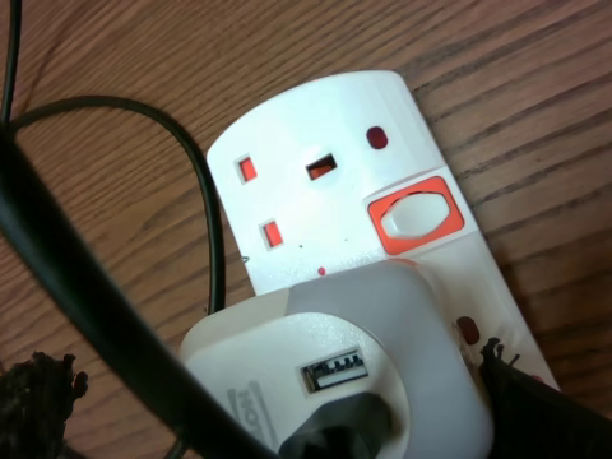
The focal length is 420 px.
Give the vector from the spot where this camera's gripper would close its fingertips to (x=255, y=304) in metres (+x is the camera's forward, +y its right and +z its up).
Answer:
(0.002, -0.004, 0.017)

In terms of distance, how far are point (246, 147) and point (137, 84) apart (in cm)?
8.9

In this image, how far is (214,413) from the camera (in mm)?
39

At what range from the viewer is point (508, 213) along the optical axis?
0.126 metres

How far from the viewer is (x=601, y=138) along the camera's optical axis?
11.8 centimetres

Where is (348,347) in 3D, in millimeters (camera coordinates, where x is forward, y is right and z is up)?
(82, 8, -23)

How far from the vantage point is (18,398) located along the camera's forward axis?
2.80 inches

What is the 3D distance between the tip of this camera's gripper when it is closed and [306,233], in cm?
4.3

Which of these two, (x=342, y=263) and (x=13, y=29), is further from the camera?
(x=13, y=29)

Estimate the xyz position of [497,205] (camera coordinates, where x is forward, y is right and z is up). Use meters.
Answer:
(0.127, 0.057, 0.007)

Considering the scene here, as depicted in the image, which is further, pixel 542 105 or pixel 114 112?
pixel 114 112

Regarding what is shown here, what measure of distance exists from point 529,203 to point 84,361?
0.649 ft

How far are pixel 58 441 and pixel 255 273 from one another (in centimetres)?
6.6

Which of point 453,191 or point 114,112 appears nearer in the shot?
point 453,191

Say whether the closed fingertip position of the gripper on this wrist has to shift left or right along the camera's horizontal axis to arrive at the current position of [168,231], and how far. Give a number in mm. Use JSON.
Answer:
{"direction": "left", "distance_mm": 52}

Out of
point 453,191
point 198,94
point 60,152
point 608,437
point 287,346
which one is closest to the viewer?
point 608,437

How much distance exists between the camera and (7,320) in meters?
0.216

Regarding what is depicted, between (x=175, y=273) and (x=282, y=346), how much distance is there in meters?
0.099

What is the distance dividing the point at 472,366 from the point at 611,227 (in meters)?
0.064

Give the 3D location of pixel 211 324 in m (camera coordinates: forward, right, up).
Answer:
(0.101, -0.024, -0.023)

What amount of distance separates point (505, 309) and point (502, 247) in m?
0.024

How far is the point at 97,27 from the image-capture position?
19.4 cm

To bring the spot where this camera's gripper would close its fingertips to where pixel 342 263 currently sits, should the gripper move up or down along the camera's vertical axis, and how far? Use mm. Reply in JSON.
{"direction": "up", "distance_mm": 25}

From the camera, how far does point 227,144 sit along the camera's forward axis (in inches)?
5.22

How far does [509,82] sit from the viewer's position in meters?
0.127

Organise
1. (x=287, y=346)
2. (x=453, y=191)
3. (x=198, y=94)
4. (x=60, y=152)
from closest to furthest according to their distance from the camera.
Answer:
1. (x=287, y=346)
2. (x=453, y=191)
3. (x=198, y=94)
4. (x=60, y=152)

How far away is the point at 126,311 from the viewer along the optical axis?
1.32 inches
